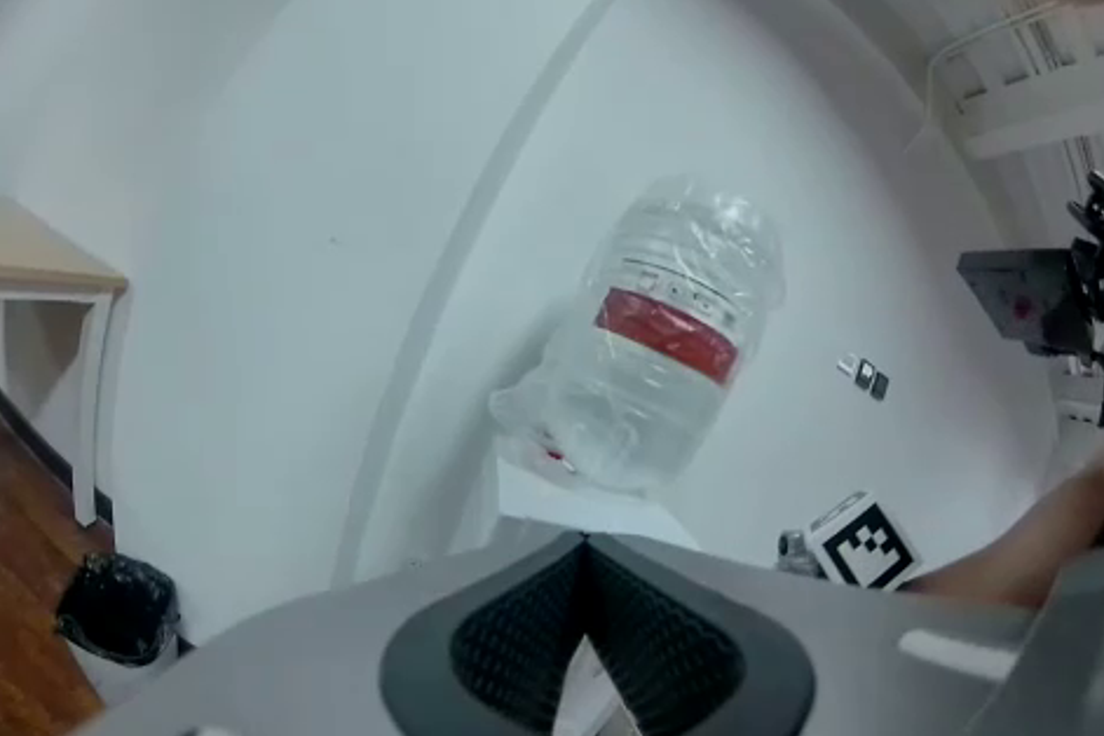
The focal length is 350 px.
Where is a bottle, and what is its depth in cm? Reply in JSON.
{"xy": [655, 362], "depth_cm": 44.1}
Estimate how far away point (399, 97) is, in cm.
44.8
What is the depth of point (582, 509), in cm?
42.3
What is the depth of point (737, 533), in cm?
102.5
